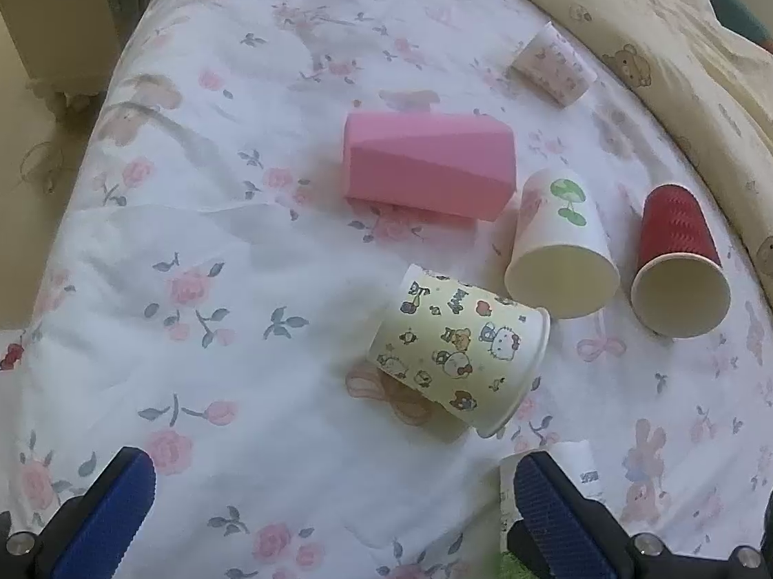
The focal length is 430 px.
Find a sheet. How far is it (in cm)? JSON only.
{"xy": [207, 386], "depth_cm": 19.2}
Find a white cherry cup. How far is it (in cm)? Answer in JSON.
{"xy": [562, 248], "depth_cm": 20.0}
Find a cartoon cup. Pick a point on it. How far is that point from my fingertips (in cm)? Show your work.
Where the fingertips would meet: pixel (332, 442), depth ~ 13.1 cm
Cartoon cup: pixel (459, 348), depth ~ 17.3 cm
Ahead = object depth - fingertip depth = 17.3 - 13.1 = 4.2 cm
Right of the fingertips ~ 5.3 cm
Down from the fingertips ~ -2.8 cm
Total distance = sqrt(ahead**2 + right**2 + down**2) = sqrt(4.2**2 + 5.3**2 + (-2.8)**2) = 7.3 cm
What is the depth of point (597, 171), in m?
0.315
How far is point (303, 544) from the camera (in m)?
0.177
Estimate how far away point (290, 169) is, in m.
0.246
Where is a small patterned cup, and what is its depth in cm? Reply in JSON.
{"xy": [552, 62], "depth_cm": 29.8}
